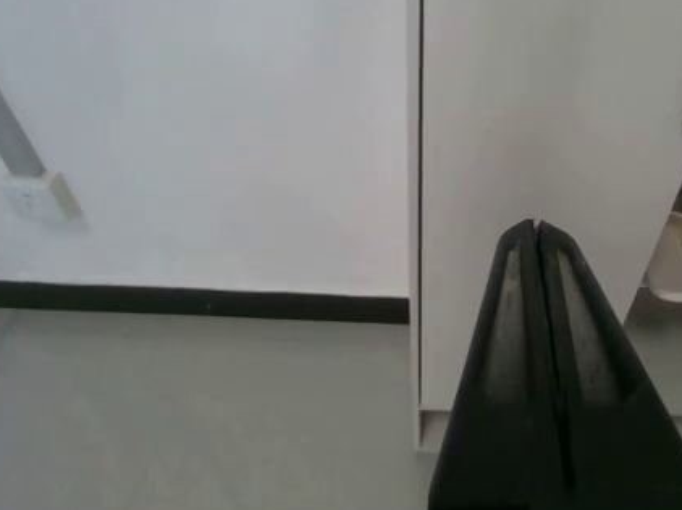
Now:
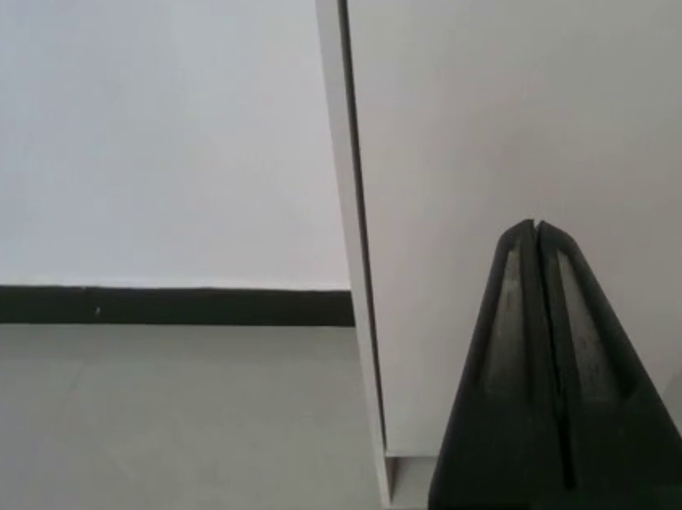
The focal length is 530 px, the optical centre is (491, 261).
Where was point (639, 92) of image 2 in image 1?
[566, 216]
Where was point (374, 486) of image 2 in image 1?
[409, 435]
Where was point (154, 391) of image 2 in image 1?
[252, 365]
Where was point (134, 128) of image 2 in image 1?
[258, 186]
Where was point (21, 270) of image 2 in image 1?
[162, 276]
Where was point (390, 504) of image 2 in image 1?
[419, 447]
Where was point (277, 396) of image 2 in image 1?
[339, 371]
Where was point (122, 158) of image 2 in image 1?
[245, 205]
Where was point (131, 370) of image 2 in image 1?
[235, 350]
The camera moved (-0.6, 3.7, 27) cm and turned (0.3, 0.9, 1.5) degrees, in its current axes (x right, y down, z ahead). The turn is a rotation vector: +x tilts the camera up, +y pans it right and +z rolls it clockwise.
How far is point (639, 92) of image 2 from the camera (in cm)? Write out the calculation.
Same point in image 1: (566, 216)
Lens distortion: small
Without the rotation = (566, 216) rotated by (-0.3, -0.9, -1.5) degrees = (556, 217)
Disparity in y = 217 - 92 = 125 px
Pixels from centre = 217 - 261 = -44 px
Depth = (focal length * move down - pixels from centre * move ahead) / disparity = (530 * 3.7 - (-44) * 27) / 125 = (1961 - (-1188)) / 125 = 3149 / 125 = 25.2 cm
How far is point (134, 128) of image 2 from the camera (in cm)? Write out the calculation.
Same point in image 1: (258, 186)
Lens distortion: small
Without the rotation = (258, 186) rotated by (-0.3, -0.9, -1.5) degrees = (246, 195)
Disparity in x = 246 - 134 = 112 px
Pixels from centre = 246 - 491 = -245 px
Depth = (focal length * move right - pixels from centre * move ahead) / disparity = (530 * (-0.6) - (-245) * 27) / 112 = (-318 - (-6615)) / 112 = 6297 / 112 = 56.2 cm
